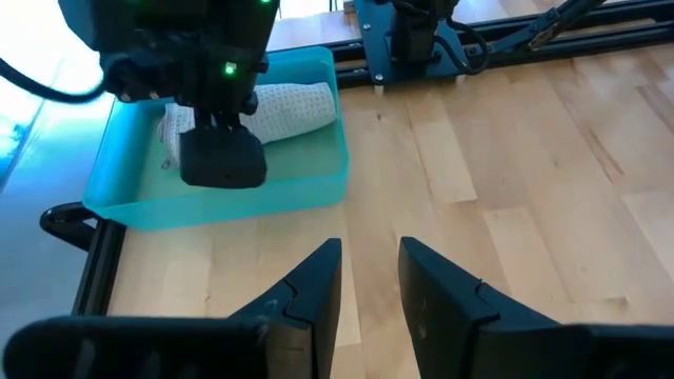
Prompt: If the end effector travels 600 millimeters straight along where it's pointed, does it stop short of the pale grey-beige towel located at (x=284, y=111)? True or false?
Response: False

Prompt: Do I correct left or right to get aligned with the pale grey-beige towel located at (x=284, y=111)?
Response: Left

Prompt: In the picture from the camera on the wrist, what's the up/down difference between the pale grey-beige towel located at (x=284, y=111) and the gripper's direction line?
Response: 13 millimeters up

